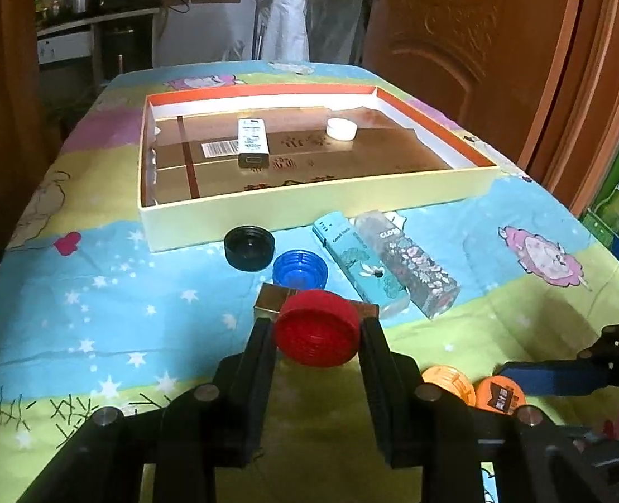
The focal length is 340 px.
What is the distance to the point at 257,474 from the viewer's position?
0.370 feet

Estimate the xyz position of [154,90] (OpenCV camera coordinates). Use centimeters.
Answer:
(-23.8, -24.2, 44.2)

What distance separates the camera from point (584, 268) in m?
0.235

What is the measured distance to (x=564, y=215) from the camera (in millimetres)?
305

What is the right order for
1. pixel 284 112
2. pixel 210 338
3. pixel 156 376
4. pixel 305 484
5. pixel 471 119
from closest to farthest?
pixel 305 484, pixel 156 376, pixel 210 338, pixel 284 112, pixel 471 119

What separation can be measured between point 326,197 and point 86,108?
6.102 ft

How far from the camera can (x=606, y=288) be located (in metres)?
0.217

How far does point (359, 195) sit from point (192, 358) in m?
0.149

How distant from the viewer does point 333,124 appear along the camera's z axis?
325 millimetres

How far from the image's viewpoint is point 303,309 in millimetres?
110

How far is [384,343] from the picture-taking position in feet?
0.342

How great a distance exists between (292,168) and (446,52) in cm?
76.7

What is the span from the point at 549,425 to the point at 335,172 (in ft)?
0.834

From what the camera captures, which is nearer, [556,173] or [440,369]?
[440,369]

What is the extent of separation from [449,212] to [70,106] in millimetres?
1985

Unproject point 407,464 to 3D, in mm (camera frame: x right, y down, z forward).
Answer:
(23, 52, 69)

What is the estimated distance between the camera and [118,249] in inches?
7.55

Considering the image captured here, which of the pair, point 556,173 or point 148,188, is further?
point 556,173

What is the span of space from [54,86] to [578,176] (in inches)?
88.18

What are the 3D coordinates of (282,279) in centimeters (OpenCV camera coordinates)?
(-1.5, 1.5, 18.2)

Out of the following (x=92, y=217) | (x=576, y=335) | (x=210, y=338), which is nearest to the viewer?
(x=210, y=338)

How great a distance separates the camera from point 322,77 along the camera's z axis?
1.859 feet

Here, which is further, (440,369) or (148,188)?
(148,188)
